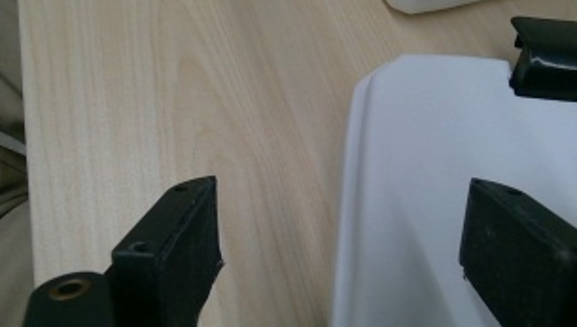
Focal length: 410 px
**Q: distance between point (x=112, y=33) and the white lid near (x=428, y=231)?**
Approx. 0.168 m

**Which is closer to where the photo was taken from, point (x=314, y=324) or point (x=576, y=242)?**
Point (x=576, y=242)

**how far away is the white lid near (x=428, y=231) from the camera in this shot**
Approx. 0.125 m

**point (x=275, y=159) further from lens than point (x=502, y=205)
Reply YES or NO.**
YES

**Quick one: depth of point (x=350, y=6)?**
Approx. 0.203 m

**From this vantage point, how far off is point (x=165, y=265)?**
Approx. 0.068 m

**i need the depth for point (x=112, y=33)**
Approx. 0.198 m

